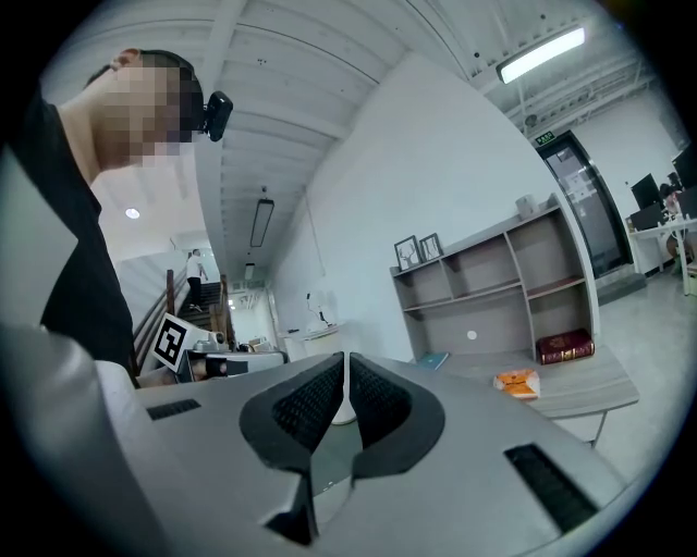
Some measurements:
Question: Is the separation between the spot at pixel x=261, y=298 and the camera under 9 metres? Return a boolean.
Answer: True

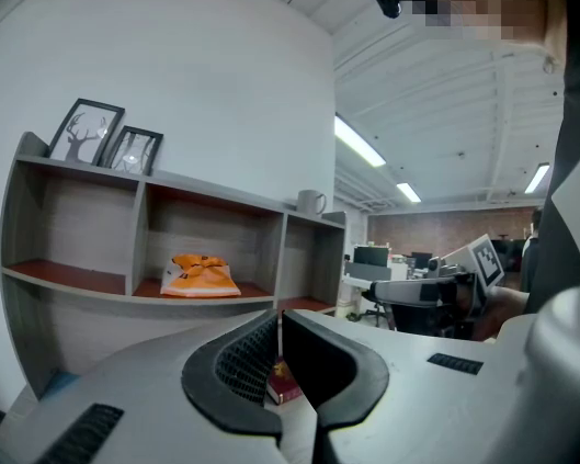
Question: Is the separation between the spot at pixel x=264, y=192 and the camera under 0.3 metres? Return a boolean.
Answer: False

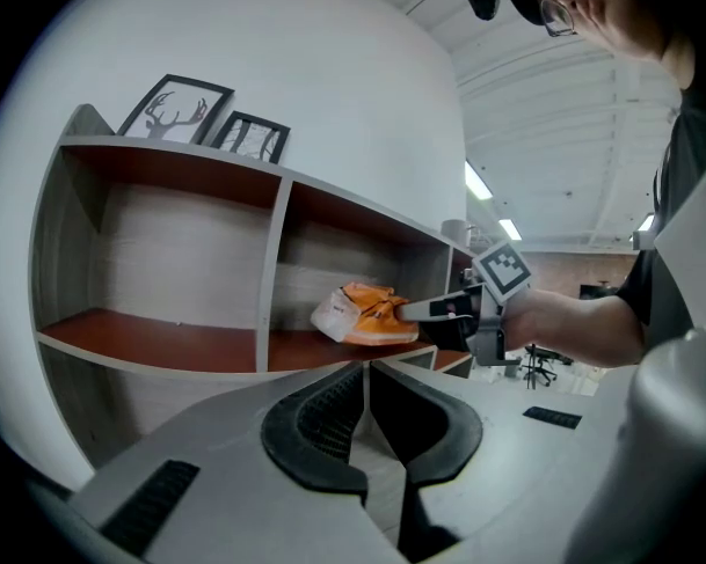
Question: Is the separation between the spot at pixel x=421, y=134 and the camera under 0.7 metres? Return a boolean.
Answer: True

